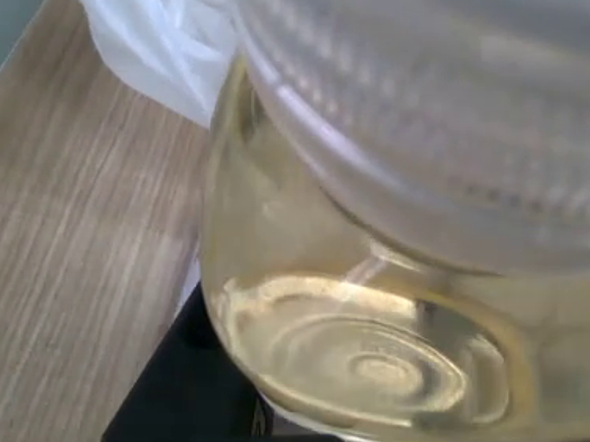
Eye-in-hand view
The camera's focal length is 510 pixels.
What's the distance to pixel x=129, y=259 from the camera position? No need to be exact. Say it as you would aloud. Twenty-five centimetres
So which is further, pixel x=176, y=127 or pixel x=19, y=174? Pixel x=176, y=127
Compute the depth of pixel x=16, y=290 in camera coordinates. No need to be exact. Say it as you would aloud. Twenty-three centimetres
need distance pixel x=176, y=127 to pixel x=74, y=134
No need to be exact. Say it as you would aloud. Five centimetres
Which is the far one, pixel x=167, y=33 or pixel x=74, y=134? Pixel x=74, y=134
depth from camera for pixel x=14, y=297
No need to be exact. Say it as you would aloud. Twenty-three centimetres
